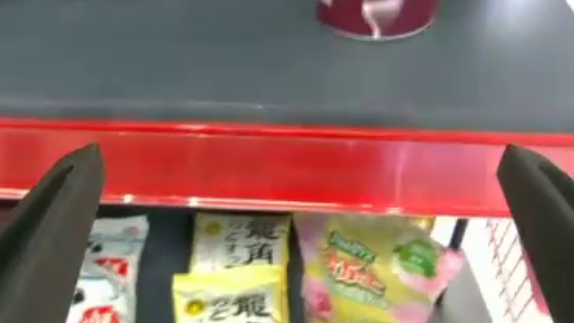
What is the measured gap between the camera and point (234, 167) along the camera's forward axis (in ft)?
0.788

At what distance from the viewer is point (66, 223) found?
0.319 feet

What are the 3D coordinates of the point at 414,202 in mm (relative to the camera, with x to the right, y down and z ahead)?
(61, 19, 250)

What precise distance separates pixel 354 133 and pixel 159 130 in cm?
8.9

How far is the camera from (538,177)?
0.366 ft

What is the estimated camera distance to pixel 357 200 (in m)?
0.249

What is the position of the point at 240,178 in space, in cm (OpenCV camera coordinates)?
(-2.2, 0.8, 24.2)

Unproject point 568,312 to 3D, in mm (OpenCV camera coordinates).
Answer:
(52, 28, 97)

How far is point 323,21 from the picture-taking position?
28.6 cm

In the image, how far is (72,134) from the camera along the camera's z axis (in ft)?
0.763

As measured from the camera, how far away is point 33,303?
8.2 cm

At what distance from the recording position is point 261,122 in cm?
23.5

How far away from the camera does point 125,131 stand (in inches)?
9.21
